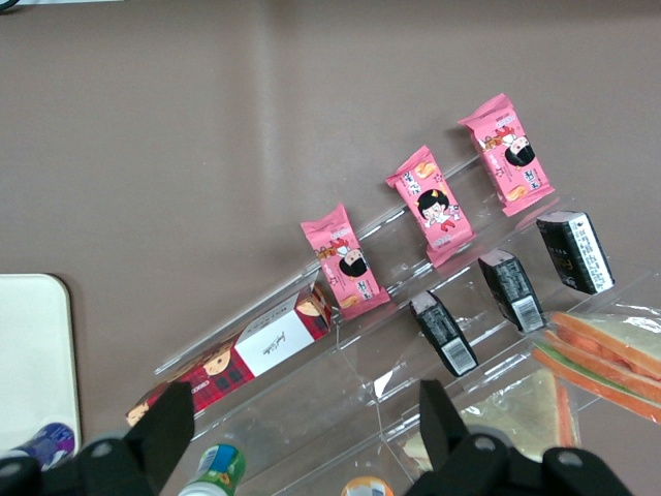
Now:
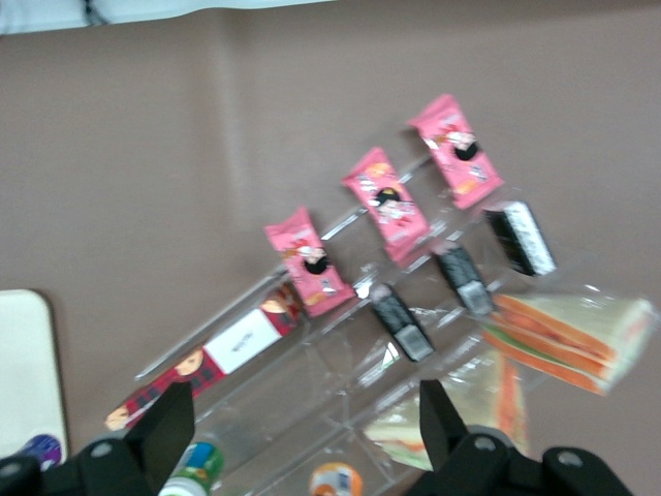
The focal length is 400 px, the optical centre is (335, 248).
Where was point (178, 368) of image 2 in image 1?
[205, 367]
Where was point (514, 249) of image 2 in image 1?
[570, 264]
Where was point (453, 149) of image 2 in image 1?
[504, 152]
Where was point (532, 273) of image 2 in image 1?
[590, 290]
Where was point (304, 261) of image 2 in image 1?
[339, 262]
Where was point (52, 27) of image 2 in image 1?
[85, 0]
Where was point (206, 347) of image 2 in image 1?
[235, 347]
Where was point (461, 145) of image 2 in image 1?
[512, 148]
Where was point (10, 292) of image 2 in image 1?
[30, 276]
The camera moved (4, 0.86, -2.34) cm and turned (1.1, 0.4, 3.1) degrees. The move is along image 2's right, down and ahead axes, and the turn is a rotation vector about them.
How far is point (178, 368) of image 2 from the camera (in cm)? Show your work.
In image 1: (205, 367)
Lens distortion: small
Without the rotation = (205, 367) rotated by (-1.1, -0.4, -3.1) degrees = (208, 383)
Disparity in x = 208 - 178 = 30 px
Pixels from centre = 208 - 335 = -127 px
Depth = (focal length × move right - pixels from centre × move ahead) / disparity = (400 × 4 - (-127) × (-2.34)) / 30 = (1600 - 297.18) / 30 = 1302.82 / 30 = 43.4 cm
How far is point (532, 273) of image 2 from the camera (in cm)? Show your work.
In image 1: (590, 290)
Lens distortion: small
Without the rotation = (590, 290) rotated by (-1.1, -0.4, -3.1) degrees = (589, 284)
Disparity in x = 589 - 532 = 57 px
Pixels from centre = 589 - 335 = 254 px
Depth = (focal length × move right - pixels from centre × move ahead) / disparity = (400 × 4 - 254 × (-2.34)) / 57 = (1600 - (-594.36)) / 57 = 2194.36 / 57 = 38.5 cm
